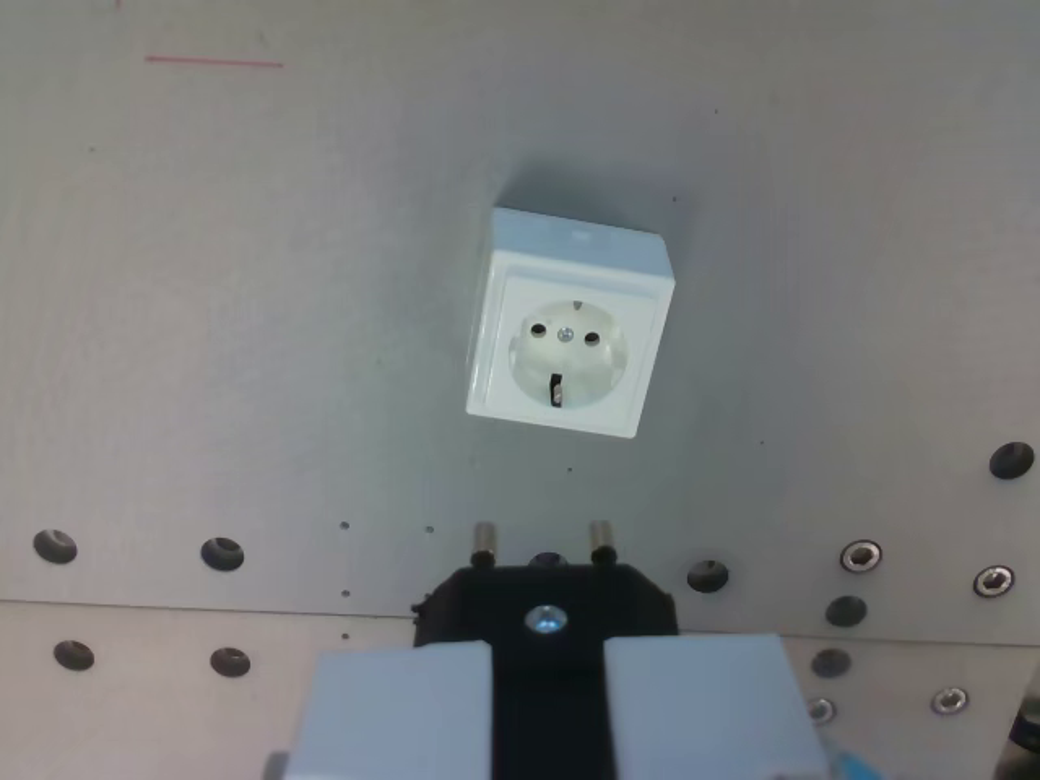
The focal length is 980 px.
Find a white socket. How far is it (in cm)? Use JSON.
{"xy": [579, 291], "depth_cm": 31.9}
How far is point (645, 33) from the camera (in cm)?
32.7
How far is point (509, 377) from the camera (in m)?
0.33
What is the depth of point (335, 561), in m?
0.42
